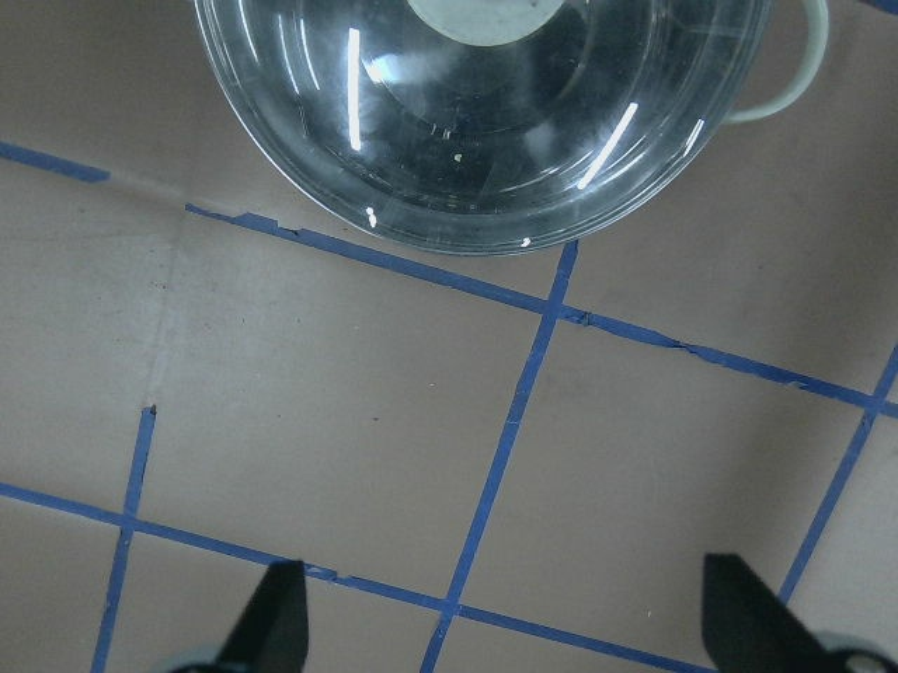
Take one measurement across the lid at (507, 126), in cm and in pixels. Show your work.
Actual size ≈ 20.9 cm
Edge pixels: (246, 126), (716, 126)
Apparent size = 716 - 246 = 470 px
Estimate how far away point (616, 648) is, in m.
0.501
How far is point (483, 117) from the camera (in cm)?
38.0
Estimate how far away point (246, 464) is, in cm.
46.6
